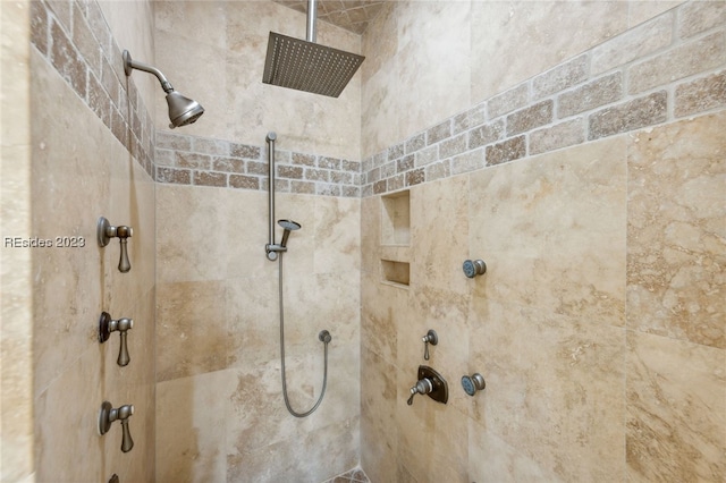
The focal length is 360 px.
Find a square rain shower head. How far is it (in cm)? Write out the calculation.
Location: (309, 66)
Opposite edges: (266, 59), (354, 74)
Size in pixels = √((354 - 266)² + (74 - 59)²) = 89 px
Actual size ≈ 27.5 cm
Depth = focal length · actual size / size in pixels = 360 · 27.5 / 89 = 111.2 cm
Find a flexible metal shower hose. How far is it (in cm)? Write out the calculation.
Location: (283, 355)
Opposite edges: (280, 252), (309, 415)
Size in pixels = √((309 - 280)² + (415 - 252)²) = 166 px
Actual size ≈ 74.5 cm
Depth = focal length · actual size / size in pixels = 360 · 74.5 / 166 = 161.6 cm
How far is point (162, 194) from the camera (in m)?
1.32
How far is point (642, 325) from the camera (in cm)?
75.4
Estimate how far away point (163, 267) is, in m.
1.32
